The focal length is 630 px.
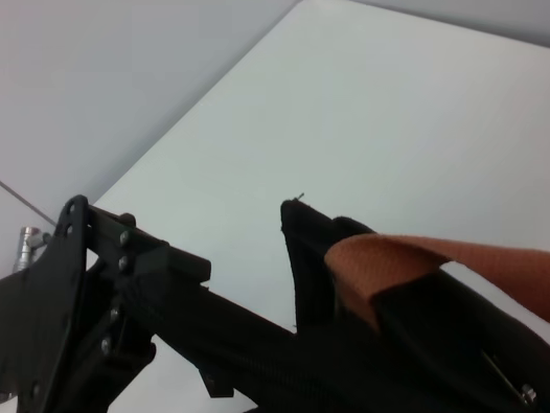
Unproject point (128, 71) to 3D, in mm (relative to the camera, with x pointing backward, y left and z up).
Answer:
(-687, 160, 147)

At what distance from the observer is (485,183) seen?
0.45 m

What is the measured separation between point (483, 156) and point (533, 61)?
9.6cm

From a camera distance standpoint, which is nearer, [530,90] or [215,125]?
[530,90]

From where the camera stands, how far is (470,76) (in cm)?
52.6

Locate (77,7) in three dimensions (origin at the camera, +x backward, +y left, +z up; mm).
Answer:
(-631, 197, 199)

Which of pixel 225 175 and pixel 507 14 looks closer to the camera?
pixel 507 14

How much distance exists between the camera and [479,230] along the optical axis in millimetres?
434

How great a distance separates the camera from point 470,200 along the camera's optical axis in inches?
17.86

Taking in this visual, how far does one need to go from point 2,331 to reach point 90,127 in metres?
0.47

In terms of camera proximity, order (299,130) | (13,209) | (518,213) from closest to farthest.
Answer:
1. (518,213)
2. (299,130)
3. (13,209)

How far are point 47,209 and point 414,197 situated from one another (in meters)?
0.42

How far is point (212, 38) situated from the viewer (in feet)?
2.38

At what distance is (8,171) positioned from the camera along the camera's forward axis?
2.180ft

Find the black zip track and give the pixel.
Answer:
[275, 342]

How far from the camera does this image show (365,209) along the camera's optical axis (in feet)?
1.64

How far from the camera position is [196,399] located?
477 millimetres

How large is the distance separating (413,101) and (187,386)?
0.979 ft
